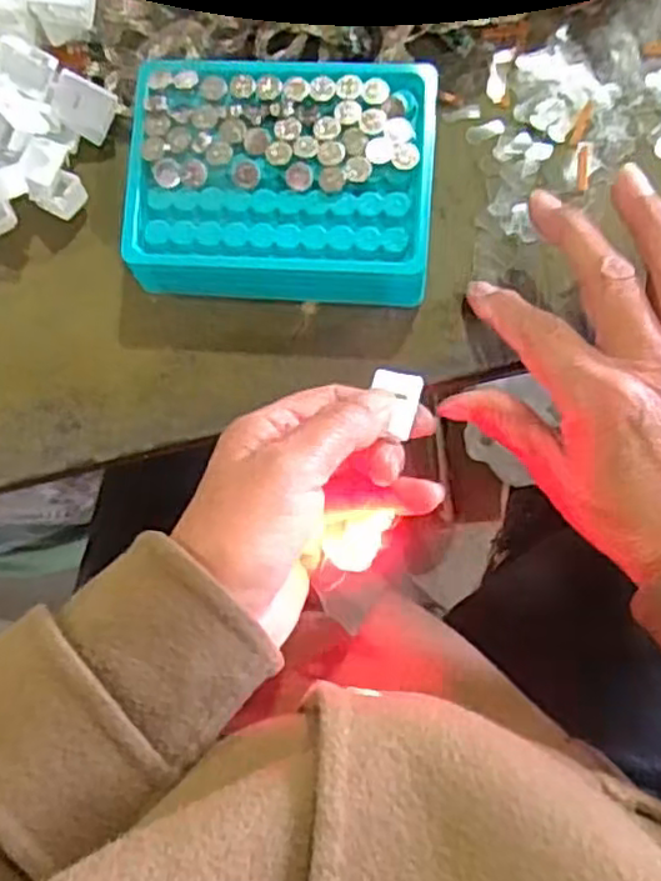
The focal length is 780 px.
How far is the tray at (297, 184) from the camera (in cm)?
34.8
